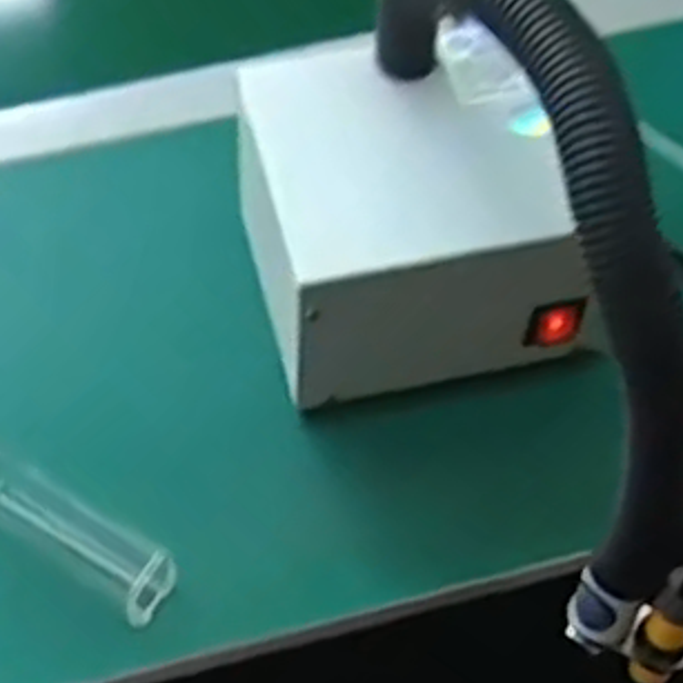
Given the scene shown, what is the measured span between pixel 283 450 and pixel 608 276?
223 mm

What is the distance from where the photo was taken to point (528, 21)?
454mm

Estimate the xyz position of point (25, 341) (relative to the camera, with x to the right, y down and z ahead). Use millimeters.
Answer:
(-157, 0, 618)

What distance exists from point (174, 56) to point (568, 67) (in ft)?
3.712

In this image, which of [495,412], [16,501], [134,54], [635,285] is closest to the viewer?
[635,285]

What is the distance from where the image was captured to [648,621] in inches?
20.93

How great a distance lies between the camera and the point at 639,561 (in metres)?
0.515

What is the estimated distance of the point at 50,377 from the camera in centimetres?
62.0

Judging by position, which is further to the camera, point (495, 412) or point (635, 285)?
point (495, 412)

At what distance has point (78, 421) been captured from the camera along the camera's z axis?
62.7 centimetres

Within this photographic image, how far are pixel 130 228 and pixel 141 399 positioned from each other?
8.5 centimetres

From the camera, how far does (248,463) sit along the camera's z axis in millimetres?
619

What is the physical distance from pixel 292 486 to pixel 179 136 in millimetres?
183

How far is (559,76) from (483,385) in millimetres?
210

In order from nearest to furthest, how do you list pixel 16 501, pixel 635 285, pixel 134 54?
pixel 635 285, pixel 16 501, pixel 134 54

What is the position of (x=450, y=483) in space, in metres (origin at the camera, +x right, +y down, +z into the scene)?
(0.053, 0.070, 0.623)

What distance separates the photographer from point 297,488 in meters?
0.620

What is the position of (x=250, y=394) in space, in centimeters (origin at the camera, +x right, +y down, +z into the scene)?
(-4.5, 2.6, 61.3)

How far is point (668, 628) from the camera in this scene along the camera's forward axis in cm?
52.7

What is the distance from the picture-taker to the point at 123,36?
1528 millimetres

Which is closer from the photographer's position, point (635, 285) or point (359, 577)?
point (635, 285)

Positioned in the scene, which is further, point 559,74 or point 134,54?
point 134,54

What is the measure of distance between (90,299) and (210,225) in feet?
0.229
